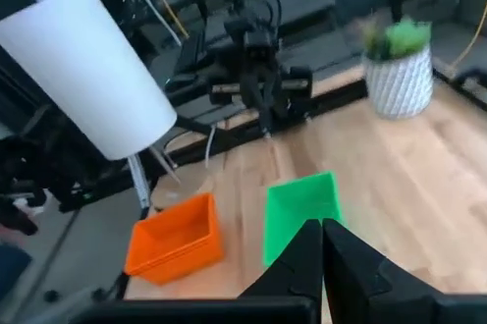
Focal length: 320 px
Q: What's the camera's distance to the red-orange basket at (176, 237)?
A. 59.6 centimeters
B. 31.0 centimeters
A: A.
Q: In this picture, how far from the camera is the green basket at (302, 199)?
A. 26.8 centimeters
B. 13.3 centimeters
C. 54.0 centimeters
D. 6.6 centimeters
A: C.
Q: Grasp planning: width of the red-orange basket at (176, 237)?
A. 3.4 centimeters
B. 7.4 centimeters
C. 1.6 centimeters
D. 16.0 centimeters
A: D.
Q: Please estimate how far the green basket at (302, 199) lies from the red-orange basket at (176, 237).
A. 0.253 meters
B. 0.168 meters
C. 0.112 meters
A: A.
